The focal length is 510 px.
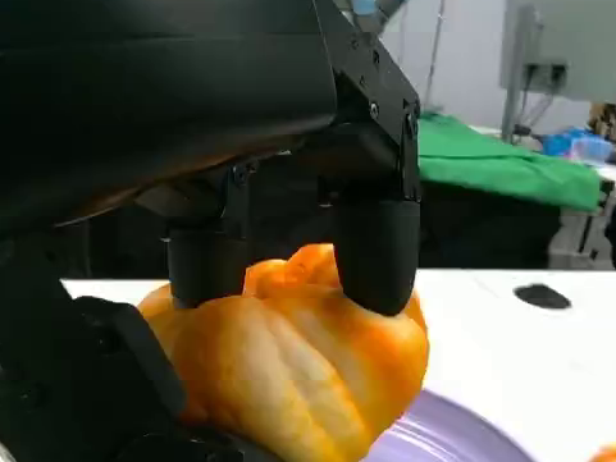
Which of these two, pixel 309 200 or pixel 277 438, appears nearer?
pixel 277 438

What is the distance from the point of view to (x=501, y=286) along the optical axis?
550 mm

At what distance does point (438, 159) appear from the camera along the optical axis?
79.4 cm

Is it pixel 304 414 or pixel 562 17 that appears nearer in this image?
pixel 304 414

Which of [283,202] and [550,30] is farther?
[550,30]

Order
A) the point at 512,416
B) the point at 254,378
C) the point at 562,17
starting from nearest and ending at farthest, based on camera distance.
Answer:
the point at 254,378
the point at 512,416
the point at 562,17

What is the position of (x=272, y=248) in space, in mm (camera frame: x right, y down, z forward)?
(-53, 28, 772)

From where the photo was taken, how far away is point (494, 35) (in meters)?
2.06

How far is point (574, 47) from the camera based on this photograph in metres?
1.21

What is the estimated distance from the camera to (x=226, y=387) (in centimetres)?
11.5

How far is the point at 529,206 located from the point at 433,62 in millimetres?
1416

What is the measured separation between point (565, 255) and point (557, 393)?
575mm

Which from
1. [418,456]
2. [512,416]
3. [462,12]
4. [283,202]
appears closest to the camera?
[418,456]

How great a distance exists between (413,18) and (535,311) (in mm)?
1792

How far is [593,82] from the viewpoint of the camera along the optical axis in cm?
114.9

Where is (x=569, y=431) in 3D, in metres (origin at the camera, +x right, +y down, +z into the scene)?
(0.168, 0.130, 0.305)

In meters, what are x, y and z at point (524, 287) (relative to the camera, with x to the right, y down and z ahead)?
(0.244, 0.064, 0.552)

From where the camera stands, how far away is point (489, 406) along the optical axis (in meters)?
0.33

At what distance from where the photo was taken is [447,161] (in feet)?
2.60

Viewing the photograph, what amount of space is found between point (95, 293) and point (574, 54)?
4.042 feet

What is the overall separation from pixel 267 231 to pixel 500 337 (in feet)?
1.37

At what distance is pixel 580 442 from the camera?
0.30m

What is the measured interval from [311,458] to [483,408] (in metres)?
0.24
